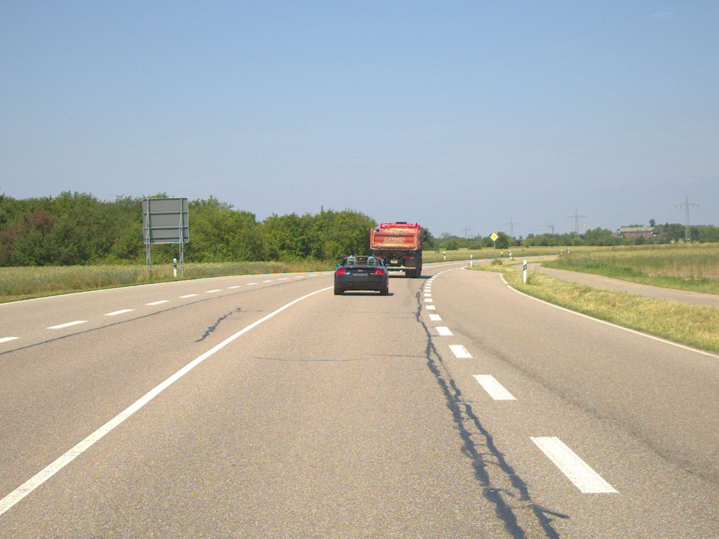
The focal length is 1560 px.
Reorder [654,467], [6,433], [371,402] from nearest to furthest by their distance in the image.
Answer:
[654,467], [6,433], [371,402]

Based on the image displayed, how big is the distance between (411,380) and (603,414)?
12.8 feet

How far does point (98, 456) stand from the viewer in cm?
1144

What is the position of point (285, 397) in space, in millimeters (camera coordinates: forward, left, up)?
(15907, 755, -1300)

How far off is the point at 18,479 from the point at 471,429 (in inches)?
182

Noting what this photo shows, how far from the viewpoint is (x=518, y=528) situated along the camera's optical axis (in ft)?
28.3

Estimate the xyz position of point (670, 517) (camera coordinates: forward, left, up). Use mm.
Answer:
(8944, -1785, -1416)

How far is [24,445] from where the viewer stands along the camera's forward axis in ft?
39.4

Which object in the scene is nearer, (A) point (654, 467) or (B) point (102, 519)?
(B) point (102, 519)

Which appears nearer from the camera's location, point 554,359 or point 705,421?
point 705,421

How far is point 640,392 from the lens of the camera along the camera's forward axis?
16742mm

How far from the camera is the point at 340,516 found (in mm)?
8878

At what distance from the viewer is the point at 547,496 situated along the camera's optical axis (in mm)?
9742

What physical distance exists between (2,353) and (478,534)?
14.6 m

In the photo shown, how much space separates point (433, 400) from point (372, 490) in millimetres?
6012

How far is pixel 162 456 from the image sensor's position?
1141 cm

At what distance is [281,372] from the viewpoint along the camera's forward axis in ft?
62.8

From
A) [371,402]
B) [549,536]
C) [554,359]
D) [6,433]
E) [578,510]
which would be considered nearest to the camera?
[549,536]

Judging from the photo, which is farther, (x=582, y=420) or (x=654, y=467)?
(x=582, y=420)

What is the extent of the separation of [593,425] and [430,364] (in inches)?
277

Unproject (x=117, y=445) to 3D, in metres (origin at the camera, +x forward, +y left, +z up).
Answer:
(12.00, 1.86, -1.35)

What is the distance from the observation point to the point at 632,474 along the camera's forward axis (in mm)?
10707

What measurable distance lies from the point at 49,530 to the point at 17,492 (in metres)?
1.39
